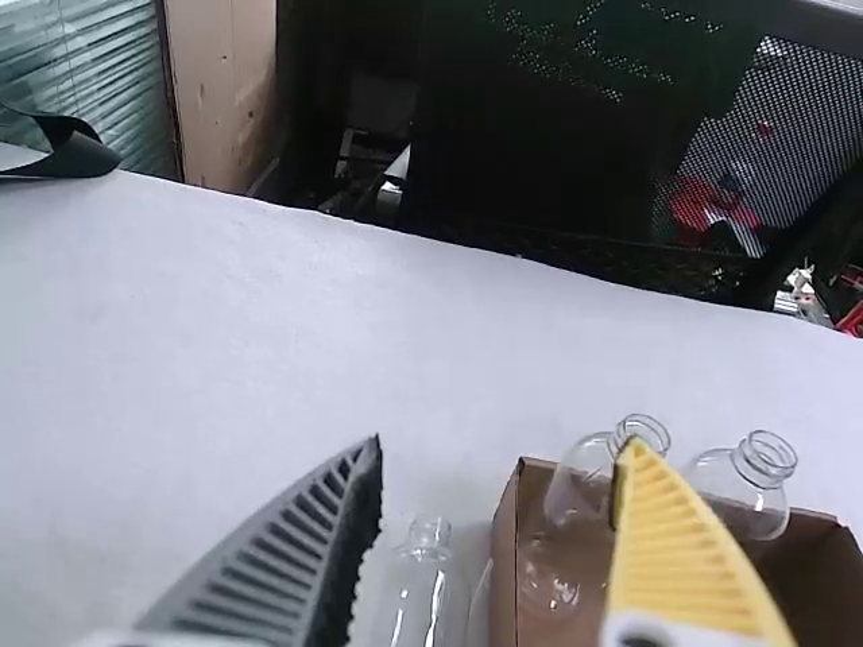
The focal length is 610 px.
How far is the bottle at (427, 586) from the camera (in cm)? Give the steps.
Real span ≈ 3.6 cm
Edges: (385, 578), (468, 594)
Span in pixels = √((468 − 385)² + (594 − 578)²) = 85 px
Distance = focal length × real span / span in pixels = 610 × 3.6 / 85 = 25.8 cm
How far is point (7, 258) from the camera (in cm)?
37.8
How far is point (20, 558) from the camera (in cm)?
24.0
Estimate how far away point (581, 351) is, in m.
0.397
